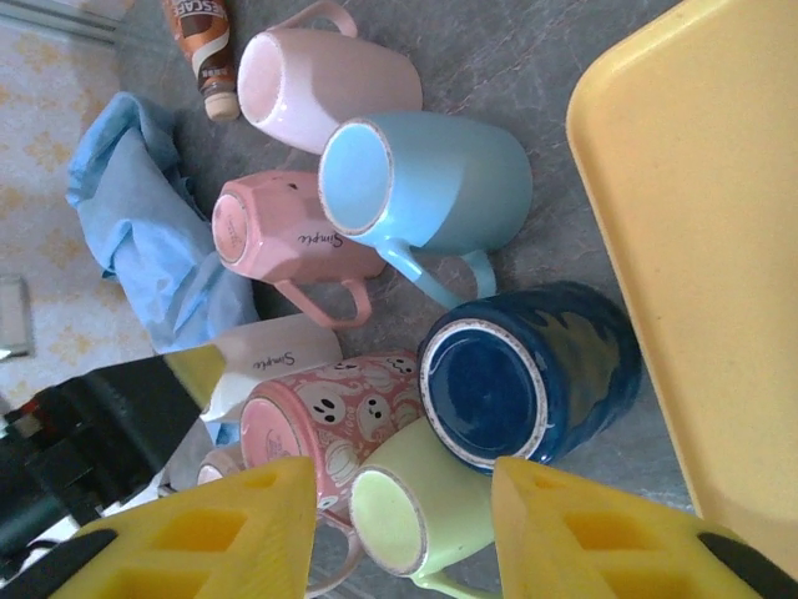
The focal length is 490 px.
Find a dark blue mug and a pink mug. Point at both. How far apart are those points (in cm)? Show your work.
Dark blue mug: pixel (530, 371), depth ~ 20.4 cm
Pink mug: pixel (276, 237), depth ~ 30.2 cm
Gap in the image plane ~ 14.8 cm
Depth gap = 30.2 - 20.4 = 9.8 cm
Distance = sqrt(gap in the image plane**2 + depth gap**2) = sqrt(14.8**2 + 9.8**2) = 17.8 cm
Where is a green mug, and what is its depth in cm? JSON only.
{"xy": [419, 506], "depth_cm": 23.5}
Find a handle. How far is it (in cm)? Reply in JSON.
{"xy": [342, 19], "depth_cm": 35.0}
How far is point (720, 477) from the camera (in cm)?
23.1
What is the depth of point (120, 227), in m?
0.489
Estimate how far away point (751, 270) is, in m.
0.216
